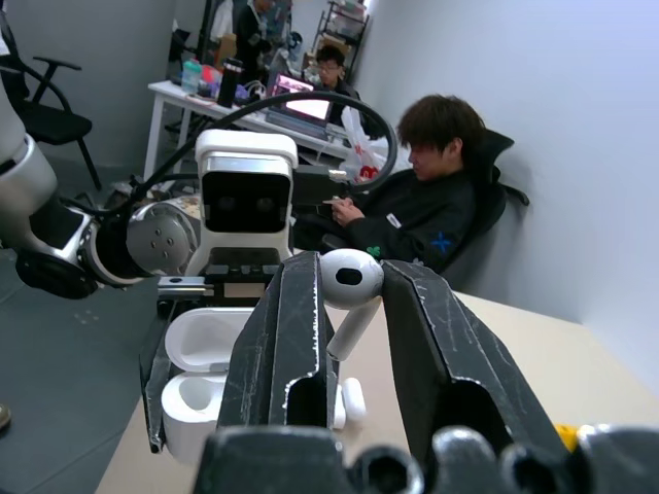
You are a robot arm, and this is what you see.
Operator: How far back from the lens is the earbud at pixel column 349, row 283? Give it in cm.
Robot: 10.0 cm
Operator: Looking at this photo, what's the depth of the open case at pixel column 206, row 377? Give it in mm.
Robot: 131 mm
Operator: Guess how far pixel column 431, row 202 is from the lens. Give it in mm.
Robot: 1106 mm
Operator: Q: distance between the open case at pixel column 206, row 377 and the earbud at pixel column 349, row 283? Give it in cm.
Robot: 6.3 cm
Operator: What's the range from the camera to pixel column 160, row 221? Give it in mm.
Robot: 285 mm
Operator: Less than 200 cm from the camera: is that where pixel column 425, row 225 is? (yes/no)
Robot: yes
